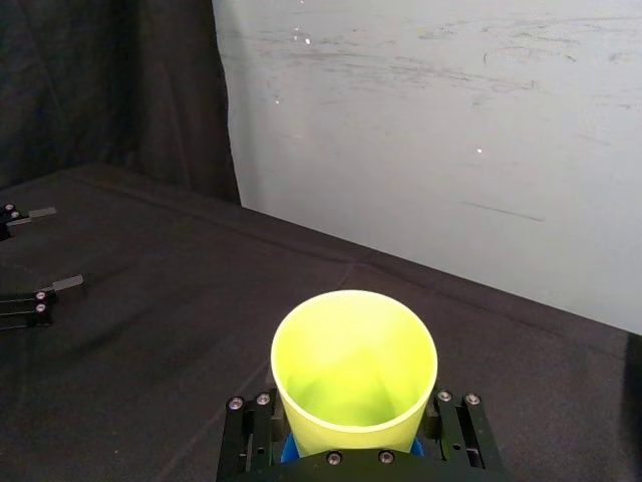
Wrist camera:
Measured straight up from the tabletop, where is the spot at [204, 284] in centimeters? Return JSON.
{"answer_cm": 0.0}
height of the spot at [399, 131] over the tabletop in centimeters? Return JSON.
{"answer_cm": 5.1}
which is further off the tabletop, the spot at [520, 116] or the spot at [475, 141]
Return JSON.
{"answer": "spot at [520, 116]"}
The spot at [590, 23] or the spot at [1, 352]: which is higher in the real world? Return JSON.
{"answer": "spot at [590, 23]"}
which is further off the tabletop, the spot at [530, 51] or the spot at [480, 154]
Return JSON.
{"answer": "spot at [530, 51]"}
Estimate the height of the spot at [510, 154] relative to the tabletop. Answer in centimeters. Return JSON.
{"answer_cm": 4.6}
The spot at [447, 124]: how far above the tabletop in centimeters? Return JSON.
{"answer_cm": 7.5}
